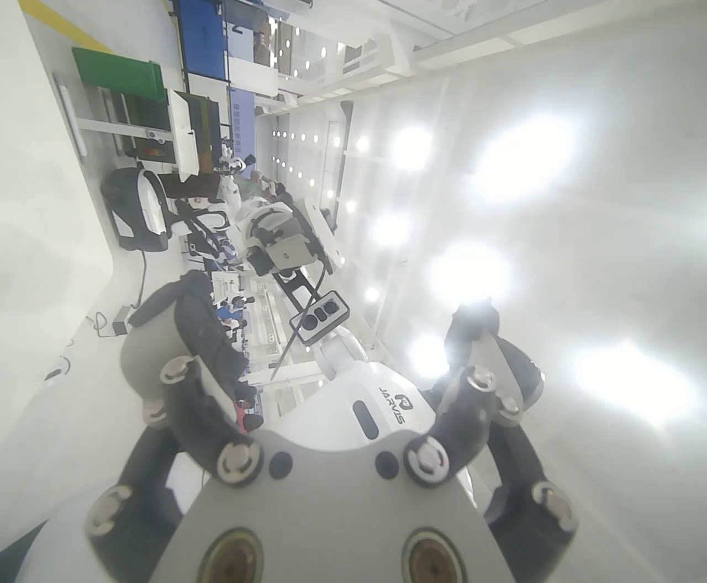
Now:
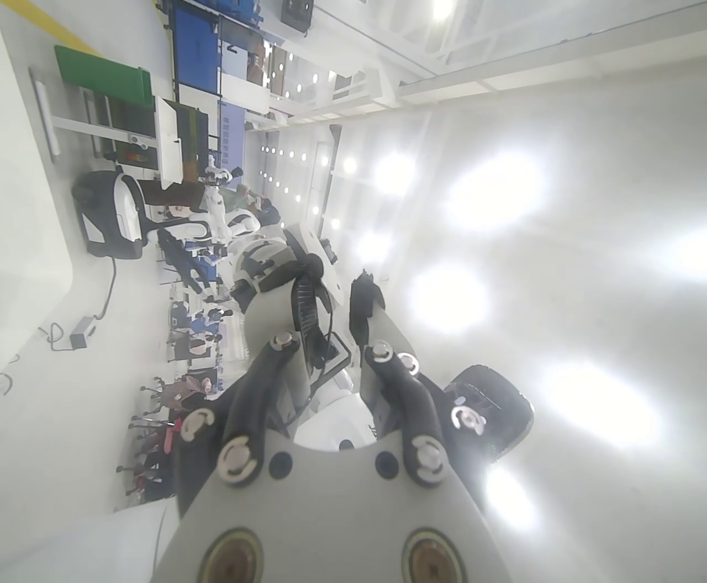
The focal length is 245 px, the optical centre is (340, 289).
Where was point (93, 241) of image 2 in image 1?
[124, 236]
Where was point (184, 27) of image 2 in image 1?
[189, 12]
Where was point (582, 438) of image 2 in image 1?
[615, 417]
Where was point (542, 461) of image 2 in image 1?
[570, 439]
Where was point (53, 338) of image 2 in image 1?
[99, 326]
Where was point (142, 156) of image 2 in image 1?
[160, 151]
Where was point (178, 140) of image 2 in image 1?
[191, 132]
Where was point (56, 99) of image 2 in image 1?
[79, 101]
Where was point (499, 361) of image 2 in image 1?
[524, 340]
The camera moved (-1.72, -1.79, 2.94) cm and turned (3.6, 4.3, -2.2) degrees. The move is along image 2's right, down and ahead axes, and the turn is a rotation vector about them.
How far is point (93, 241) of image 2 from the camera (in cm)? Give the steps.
In image 1: (124, 236)
Lens distortion: small
Corrected for the turn = (124, 236) rotated by (-3.6, -4.3, 2.2) degrees = (94, 240)
Parallax in x = 94 − 93 = 1 px, too small to triangulate
Depth by eye ≈ 203.6 cm
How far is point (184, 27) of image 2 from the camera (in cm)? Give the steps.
In image 1: (189, 12)
Lens distortion: small
Corrected for the turn = (189, 12) rotated by (-3.6, -4.3, 2.2) degrees = (184, 27)
Parallax in x = 184 − 184 = 0 px, too small to triangulate
Depth by eye ≈ 514.1 cm
